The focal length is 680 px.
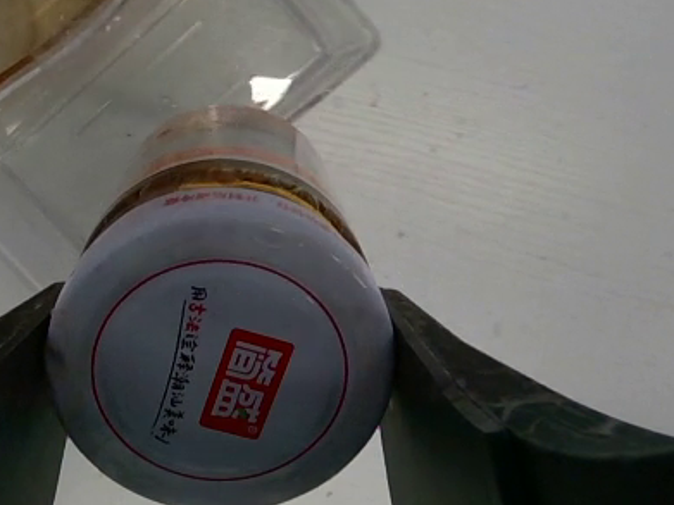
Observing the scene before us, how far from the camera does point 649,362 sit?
366 millimetres

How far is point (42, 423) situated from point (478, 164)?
0.256 meters

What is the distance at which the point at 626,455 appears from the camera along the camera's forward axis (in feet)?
0.165

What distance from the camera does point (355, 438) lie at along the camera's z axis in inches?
4.82

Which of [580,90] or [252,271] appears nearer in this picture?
[252,271]

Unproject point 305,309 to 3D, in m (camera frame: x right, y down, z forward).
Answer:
(-0.005, 0.009, 0.112)

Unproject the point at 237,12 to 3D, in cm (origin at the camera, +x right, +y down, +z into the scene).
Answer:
(-4.5, -10.7, 29.5)

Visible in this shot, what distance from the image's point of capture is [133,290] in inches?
4.23

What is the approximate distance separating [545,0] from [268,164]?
238 millimetres

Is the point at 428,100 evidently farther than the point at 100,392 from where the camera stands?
Yes

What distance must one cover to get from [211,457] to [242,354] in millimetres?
22

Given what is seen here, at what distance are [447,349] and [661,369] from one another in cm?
30.1

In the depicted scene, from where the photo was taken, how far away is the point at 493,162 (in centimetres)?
33.1

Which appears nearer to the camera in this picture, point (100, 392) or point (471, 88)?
point (100, 392)

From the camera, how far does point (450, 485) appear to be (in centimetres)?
9.2

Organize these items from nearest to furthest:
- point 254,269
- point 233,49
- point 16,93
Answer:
point 254,269 < point 16,93 < point 233,49

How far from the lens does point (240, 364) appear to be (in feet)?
0.373

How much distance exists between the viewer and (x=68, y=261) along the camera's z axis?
0.306m

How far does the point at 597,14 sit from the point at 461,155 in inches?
3.52

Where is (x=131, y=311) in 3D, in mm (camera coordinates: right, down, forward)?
(-34, 10, 109)

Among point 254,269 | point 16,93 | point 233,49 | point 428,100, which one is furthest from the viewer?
point 428,100

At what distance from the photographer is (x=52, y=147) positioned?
29.3 cm

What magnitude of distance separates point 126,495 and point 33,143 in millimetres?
180
